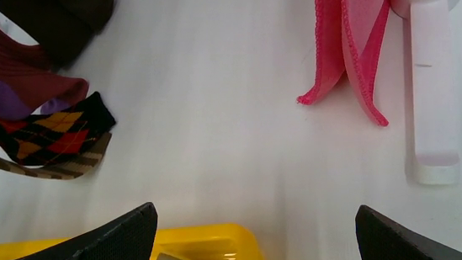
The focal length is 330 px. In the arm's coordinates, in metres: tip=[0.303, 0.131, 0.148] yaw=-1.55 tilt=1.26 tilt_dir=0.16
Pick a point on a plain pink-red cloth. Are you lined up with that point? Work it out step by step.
Plain pink-red cloth: pixel (350, 0)
Spot straight below the gripper: (321, 251)
Offset right in the image ≈ 0.052 m
Offset up in the image ≈ 0.111 m
Image right, in the arm's axes = (cos(yaw), sin(yaw)) = (cos(-1.55), sin(-1.55)) = (0.021, -1.000)
Image up, in the arm's axes = (-sin(yaw), cos(yaw)) = (1.000, 0.021)
Move = offset right * image right + offset up * image up = 0.052 * (0.021, -1.000) + 0.111 * (1.000, 0.021) = (0.112, -0.050) m
New position = tip + move = (0.303, 0.131) + (0.112, -0.050) = (0.415, 0.081) m
Distance to move = sqrt(0.112^2 + (-0.050)^2) = 0.123 m
Lined up (within 0.02 m)? 0.123 >= 0.02, so no
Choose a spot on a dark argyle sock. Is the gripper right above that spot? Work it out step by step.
Dark argyle sock: pixel (42, 139)
Spot straight below the gripper: (321, 251)
Offset right in the image ≈ -0.304 m
Offset up in the image ≈ 0.131 m
Image right, in the arm's axes = (cos(yaw), sin(yaw)) = (cos(-1.55), sin(-1.55)) = (0.021, -1.000)
Image up, in the arm's axes = (-sin(yaw), cos(yaw)) = (1.000, 0.021)
Move = offset right * image right + offset up * image up = -0.304 * (0.021, -1.000) + 0.131 * (1.000, 0.021) = (0.125, 0.307) m
New position = tip + move = (0.303, 0.131) + (0.125, 0.307) = (0.428, 0.438) m
Distance to move = sqrt(0.125^2 + 0.307^2) = 0.331 m
Lined up (within 0.02 m)? 0.331 >= 0.02, so no
